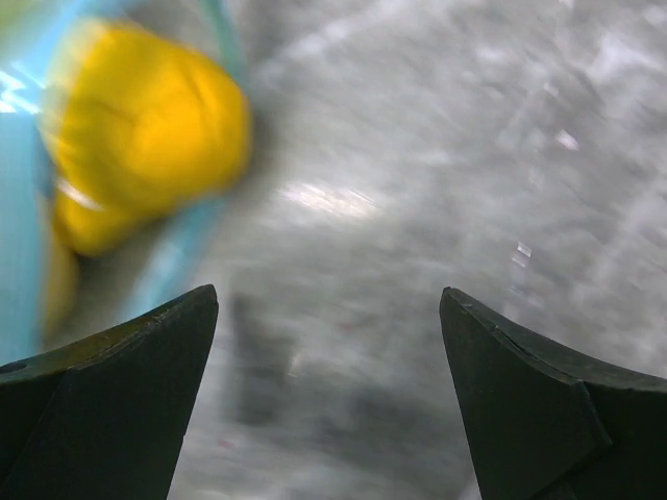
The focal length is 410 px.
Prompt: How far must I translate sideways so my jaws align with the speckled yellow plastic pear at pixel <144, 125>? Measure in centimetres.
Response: Left by 5.6 centimetres.

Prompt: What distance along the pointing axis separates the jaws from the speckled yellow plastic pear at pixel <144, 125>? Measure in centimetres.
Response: ~2.8 centimetres.

